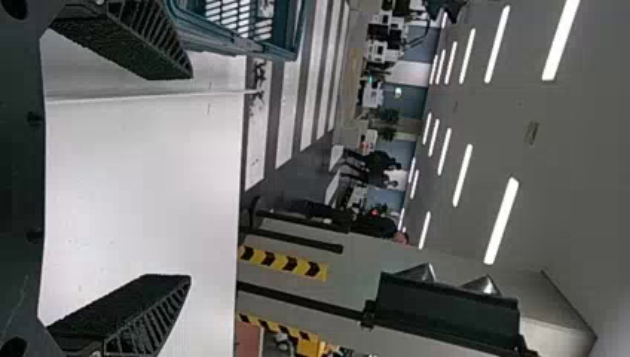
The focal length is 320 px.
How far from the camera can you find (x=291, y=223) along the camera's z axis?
3266mm

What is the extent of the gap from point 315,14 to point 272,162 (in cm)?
189.2

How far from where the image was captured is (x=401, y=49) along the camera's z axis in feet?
30.80

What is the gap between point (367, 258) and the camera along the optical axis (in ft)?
9.42

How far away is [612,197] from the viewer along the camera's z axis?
229.3 cm

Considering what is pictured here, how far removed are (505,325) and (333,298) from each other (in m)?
1.32

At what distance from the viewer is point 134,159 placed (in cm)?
41.0

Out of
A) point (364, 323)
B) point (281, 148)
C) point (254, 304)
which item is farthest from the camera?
point (281, 148)

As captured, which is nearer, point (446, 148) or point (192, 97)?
point (192, 97)

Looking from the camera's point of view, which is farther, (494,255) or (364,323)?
(494,255)

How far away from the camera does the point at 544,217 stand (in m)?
3.12

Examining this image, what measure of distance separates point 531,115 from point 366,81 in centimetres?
546.7

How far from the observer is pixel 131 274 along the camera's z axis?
0.44 m

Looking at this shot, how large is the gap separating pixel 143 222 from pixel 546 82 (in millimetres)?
4383

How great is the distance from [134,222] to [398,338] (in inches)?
103.70

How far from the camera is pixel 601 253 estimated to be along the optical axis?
90.45 inches

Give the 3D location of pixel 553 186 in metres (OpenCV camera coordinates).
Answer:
(2.288, 0.092, 3.066)

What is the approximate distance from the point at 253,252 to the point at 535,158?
3166 millimetres

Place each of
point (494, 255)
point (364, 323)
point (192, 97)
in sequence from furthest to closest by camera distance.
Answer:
point (494, 255) > point (364, 323) > point (192, 97)

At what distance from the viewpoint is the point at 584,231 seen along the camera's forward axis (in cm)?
251.6

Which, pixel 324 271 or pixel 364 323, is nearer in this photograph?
pixel 364 323

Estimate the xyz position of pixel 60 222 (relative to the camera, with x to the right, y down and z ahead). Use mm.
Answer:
(-260, 46, 325)

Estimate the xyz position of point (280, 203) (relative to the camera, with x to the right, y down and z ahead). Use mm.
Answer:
(-415, 308, 3836)
